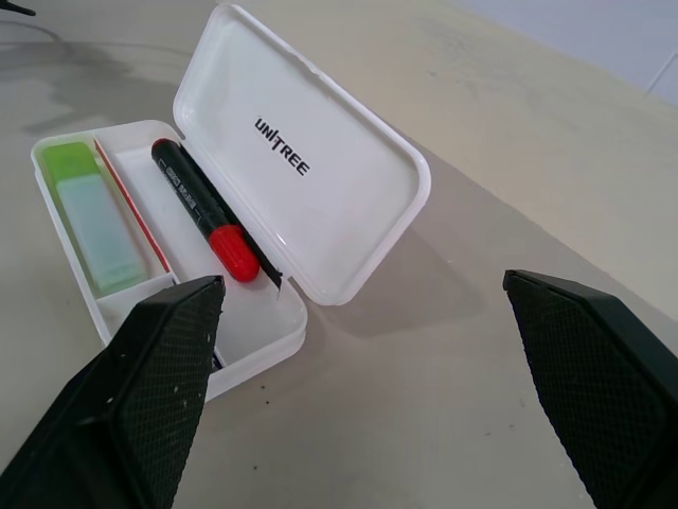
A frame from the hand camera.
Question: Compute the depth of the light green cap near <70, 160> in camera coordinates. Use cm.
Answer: 23.3 centimeters

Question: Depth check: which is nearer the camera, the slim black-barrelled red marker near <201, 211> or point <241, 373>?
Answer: Point <241, 373>

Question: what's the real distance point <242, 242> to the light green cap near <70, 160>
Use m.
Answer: 0.111 meters

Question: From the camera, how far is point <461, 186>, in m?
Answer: 0.316 meters

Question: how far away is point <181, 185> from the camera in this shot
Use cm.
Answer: 24.3 centimeters

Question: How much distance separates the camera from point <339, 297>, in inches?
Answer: 7.5 inches

